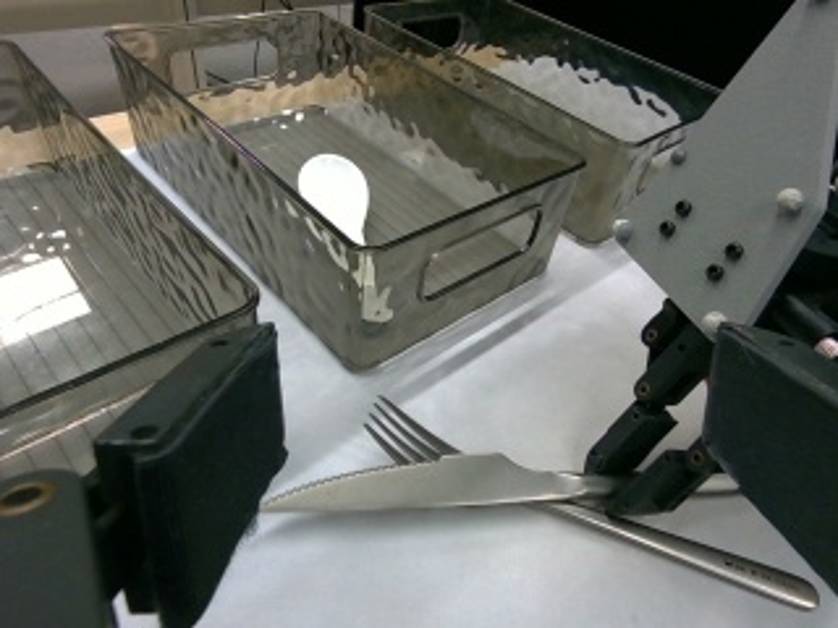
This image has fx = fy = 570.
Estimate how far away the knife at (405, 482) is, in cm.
23.3
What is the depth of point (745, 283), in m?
0.15
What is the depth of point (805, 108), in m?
0.14
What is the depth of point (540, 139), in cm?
32.2
